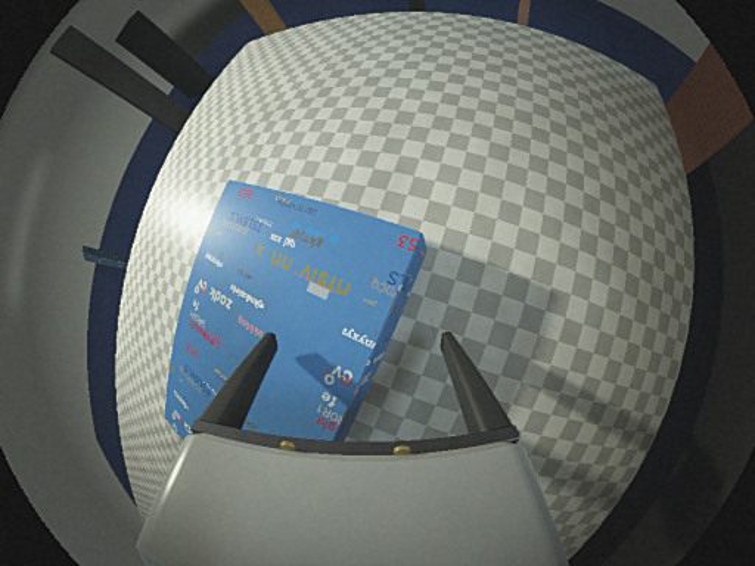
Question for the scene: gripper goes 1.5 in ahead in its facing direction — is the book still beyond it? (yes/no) No
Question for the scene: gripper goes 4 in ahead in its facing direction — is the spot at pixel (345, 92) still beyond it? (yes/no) Yes
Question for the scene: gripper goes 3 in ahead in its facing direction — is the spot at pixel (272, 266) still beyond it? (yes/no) No
